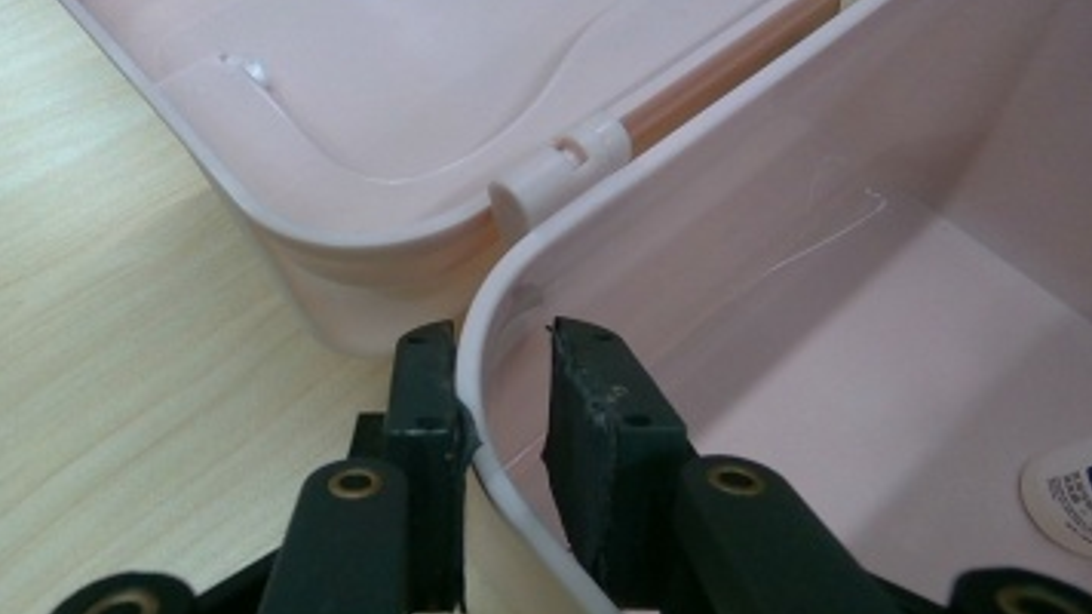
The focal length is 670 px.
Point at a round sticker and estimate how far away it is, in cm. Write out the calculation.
Location: (1065, 492)
Endpoints: (1059, 449), (1059, 544)
Size in pixels = 544 - 449 = 95 px
Actual size: about 2.8 cm
Depth = focal length * actual size / size in pixels = 670 * 2.8 / 95 = 19.7 cm
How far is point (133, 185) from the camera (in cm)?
25.3
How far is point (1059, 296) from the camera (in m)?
0.220
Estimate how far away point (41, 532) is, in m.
0.197
